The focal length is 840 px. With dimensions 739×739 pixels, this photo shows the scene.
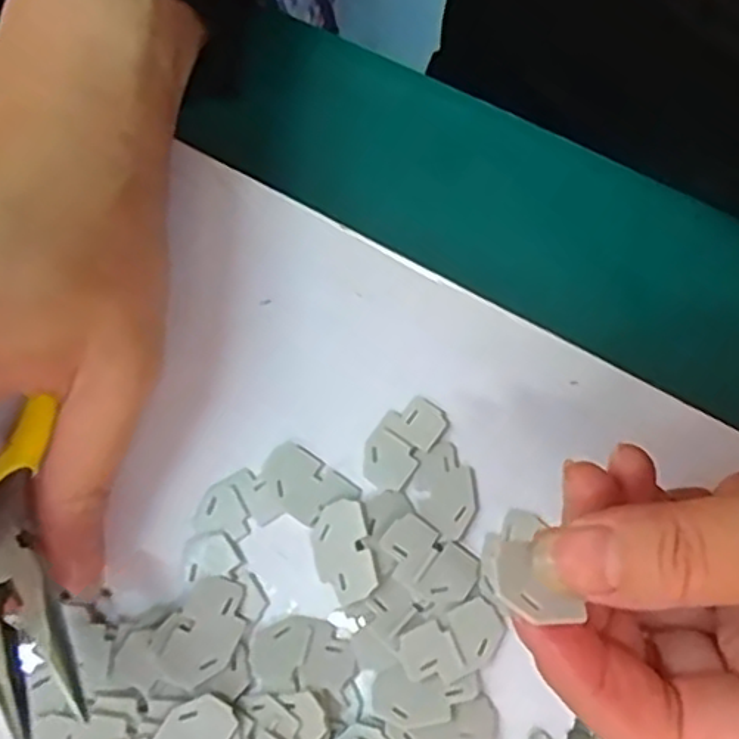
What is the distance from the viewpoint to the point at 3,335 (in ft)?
0.667

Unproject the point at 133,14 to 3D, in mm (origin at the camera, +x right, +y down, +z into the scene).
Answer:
(-63, -98, 242)

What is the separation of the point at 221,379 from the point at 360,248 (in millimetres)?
56

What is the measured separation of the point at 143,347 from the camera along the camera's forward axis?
0.742 ft

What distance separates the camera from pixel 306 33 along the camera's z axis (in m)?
0.288

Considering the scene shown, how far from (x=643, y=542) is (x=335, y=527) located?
99 mm

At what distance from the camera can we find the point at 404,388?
0.804ft

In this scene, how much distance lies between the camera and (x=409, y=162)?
279mm

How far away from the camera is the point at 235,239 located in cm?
26.7

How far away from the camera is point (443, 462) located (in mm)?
235

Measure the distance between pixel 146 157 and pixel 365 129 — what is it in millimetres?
77

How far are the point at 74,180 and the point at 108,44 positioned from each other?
0.042 metres

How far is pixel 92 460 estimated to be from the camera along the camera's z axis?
228 millimetres

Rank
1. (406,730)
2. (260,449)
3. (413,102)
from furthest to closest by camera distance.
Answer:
(413,102), (260,449), (406,730)

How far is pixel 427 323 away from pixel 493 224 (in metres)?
0.048

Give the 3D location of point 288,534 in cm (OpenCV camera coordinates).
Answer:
(-2.1, 4.5, 24.0)

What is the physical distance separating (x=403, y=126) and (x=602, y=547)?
17.1cm

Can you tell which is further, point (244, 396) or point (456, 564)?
point (244, 396)

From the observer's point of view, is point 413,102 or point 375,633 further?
point 413,102

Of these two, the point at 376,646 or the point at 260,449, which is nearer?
the point at 376,646

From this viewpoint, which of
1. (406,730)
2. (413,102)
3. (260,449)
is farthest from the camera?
(413,102)

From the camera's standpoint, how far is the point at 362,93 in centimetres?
28.4

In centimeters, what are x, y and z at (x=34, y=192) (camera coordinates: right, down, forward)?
(-7.8, -4.3, 21.7)
